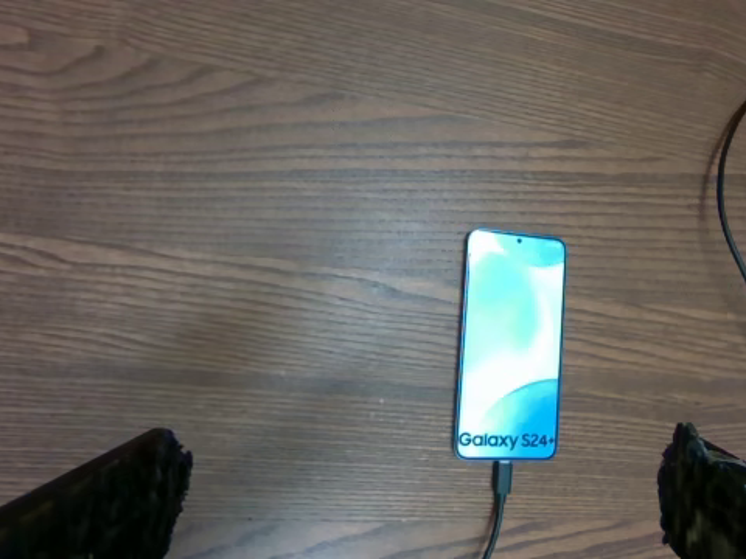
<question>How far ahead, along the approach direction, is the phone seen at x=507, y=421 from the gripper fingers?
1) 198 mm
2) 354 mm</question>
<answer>1) 198 mm</answer>
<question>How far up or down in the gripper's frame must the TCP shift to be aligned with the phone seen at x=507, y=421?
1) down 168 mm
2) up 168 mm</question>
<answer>1) down 168 mm</answer>
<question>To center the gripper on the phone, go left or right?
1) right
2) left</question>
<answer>1) right</answer>
